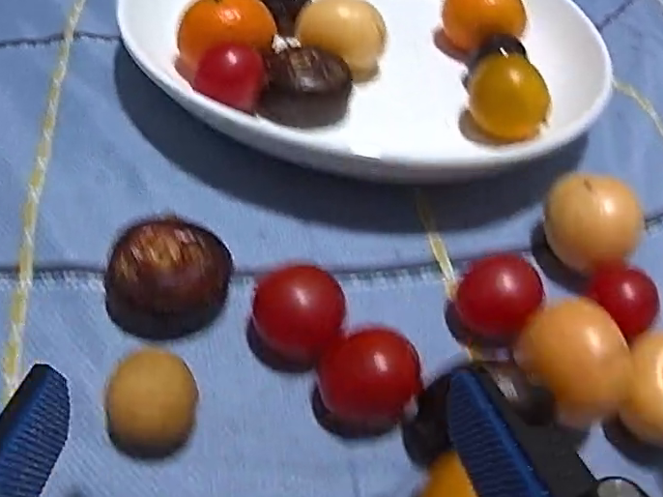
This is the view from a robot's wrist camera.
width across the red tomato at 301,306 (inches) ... 1
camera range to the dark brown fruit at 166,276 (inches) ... 7
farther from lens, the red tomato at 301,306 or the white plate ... white plate
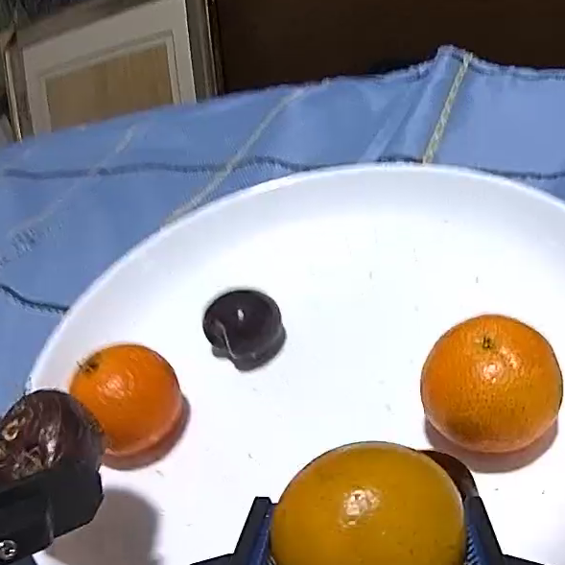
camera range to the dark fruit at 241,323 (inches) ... 9
